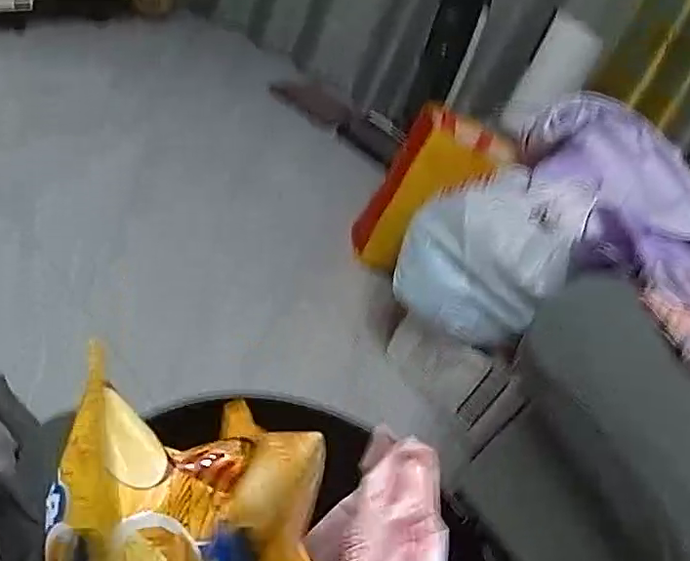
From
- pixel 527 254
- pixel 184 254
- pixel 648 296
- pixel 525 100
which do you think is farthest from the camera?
pixel 525 100

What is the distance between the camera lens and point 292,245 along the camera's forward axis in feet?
4.01

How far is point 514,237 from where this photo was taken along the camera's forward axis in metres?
0.89

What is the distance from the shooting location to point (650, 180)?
1027 millimetres

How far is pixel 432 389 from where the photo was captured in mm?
1014

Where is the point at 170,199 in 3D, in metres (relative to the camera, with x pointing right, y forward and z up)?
(-0.342, 1.166, 0.168)

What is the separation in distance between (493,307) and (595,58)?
3.181 ft

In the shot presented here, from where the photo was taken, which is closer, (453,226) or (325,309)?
(453,226)

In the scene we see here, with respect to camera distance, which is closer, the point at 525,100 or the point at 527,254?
the point at 527,254

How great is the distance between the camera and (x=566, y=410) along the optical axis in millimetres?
600

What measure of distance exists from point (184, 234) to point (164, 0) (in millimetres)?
1463

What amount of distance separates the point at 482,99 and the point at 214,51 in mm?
943

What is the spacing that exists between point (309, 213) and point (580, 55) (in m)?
0.87

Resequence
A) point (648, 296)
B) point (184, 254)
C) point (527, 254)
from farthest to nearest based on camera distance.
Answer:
point (184, 254) > point (527, 254) > point (648, 296)

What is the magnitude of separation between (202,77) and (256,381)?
1.23 m

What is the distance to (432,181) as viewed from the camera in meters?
1.15

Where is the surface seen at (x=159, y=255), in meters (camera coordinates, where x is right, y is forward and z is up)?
(-0.320, 1.013, 0.048)

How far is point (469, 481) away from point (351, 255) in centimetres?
65.1

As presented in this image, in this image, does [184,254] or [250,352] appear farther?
[184,254]

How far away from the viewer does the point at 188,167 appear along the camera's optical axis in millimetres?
1299

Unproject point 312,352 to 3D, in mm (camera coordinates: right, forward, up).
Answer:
(-54, 999, -120)

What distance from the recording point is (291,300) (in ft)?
3.53

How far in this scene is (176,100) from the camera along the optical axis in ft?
5.13
